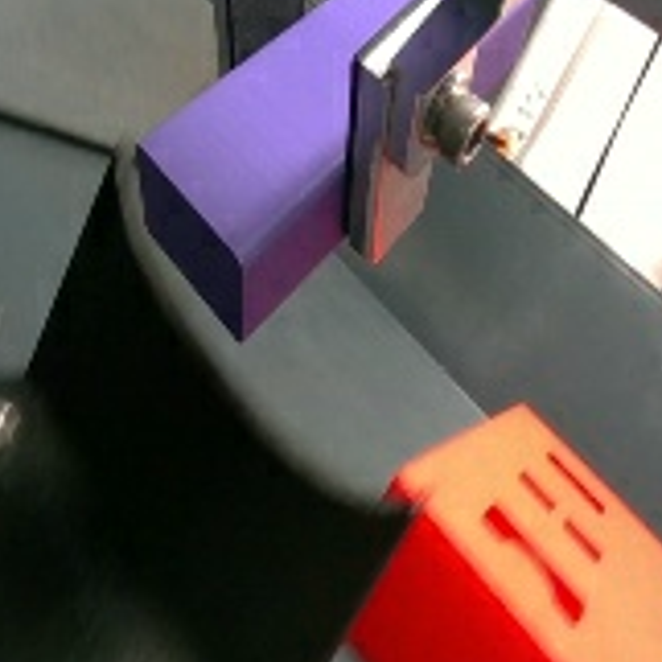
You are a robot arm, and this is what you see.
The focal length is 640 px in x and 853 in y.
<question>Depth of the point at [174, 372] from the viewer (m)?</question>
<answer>It's 0.18m away.</answer>
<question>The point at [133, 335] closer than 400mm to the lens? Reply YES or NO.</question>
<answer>YES</answer>
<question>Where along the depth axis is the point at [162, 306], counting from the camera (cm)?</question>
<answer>I'd say 18cm.</answer>
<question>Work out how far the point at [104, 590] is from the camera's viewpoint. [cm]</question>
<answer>Looks like 17cm.</answer>
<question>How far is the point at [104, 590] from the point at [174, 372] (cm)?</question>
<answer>Just about 5cm.</answer>
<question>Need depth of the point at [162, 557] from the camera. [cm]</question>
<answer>About 18cm.</answer>
